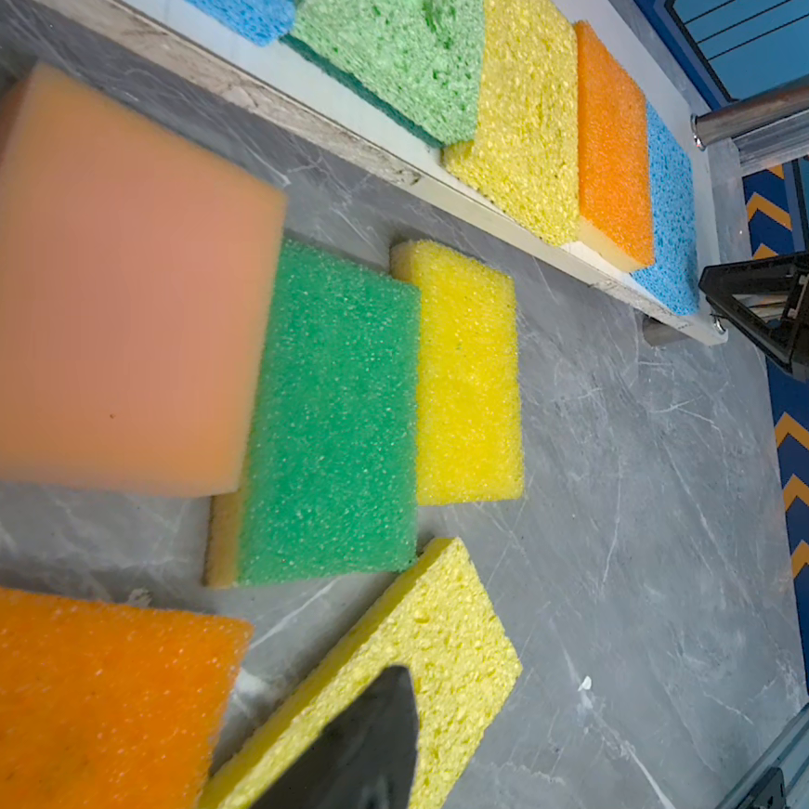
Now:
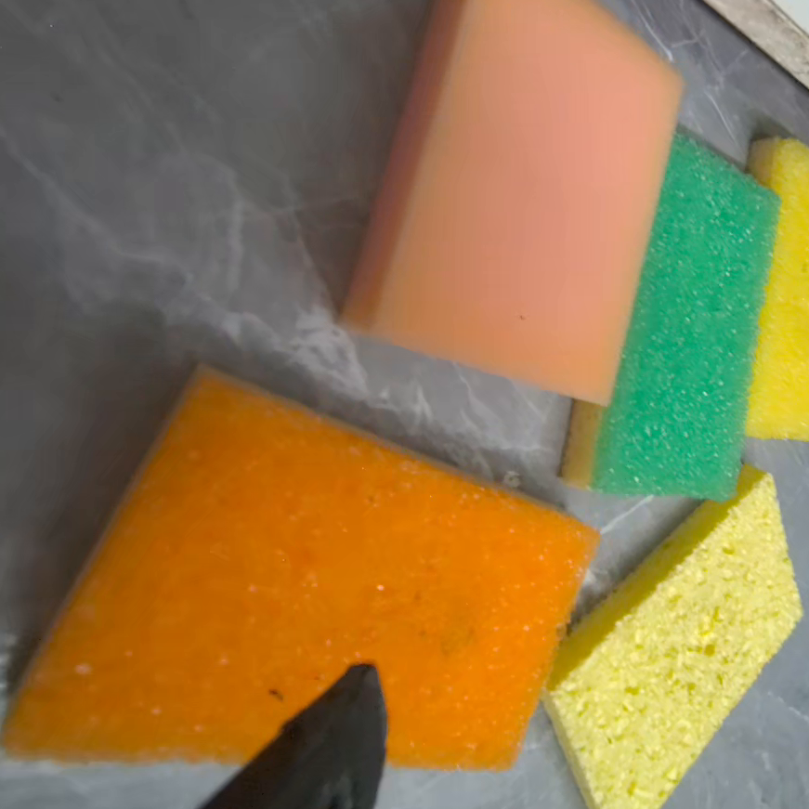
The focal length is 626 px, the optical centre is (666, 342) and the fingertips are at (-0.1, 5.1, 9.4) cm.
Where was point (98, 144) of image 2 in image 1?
out of view
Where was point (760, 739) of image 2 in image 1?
out of view
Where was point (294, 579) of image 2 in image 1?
out of view
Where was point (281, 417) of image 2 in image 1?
out of view
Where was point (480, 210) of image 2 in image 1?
[47, 320]
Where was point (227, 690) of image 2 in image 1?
out of view
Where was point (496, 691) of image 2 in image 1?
out of view
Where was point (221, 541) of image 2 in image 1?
out of view
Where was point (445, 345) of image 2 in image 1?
[13, 460]
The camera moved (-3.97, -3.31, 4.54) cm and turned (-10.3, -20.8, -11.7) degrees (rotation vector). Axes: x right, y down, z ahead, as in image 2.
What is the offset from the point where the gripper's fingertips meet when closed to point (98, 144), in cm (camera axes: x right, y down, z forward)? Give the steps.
Match in image 1: out of view, so can't triangulate
Depth by eye ≈ 12.7 cm
Right of the camera ≈ -11.5 cm
Down from the camera ≈ -3.8 cm
Offset = (right, down, depth) − fingertips = (-11.5, -3.8, 12.7) − (-0.1, 5.1, 9.4) = (-11.4, -8.9, 3.3) cm
Would the fingertips close on that exact spot? no
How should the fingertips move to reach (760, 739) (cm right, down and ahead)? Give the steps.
Match in image 1: out of view, so can't triangulate
Depth by eye ≈ 30.5 cm
Right of the camera ≈ 4.6 cm
Down from the camera ≈ 18.1 cm
Offset = (right, down, depth) − fingertips = (4.6, 18.1, 30.5) − (-0.1, 5.1, 9.4) = (4.7, 13.0, 21.1) cm
Would the fingertips close on that exact spot? no
